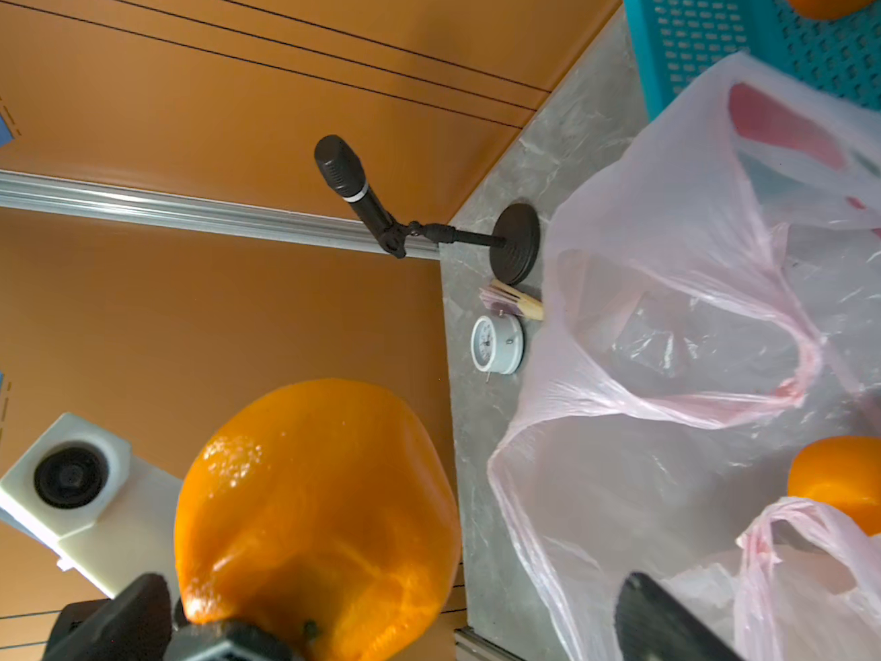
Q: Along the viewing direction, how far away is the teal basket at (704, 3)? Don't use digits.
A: thirty-seven centimetres
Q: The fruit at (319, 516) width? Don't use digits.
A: seven centimetres
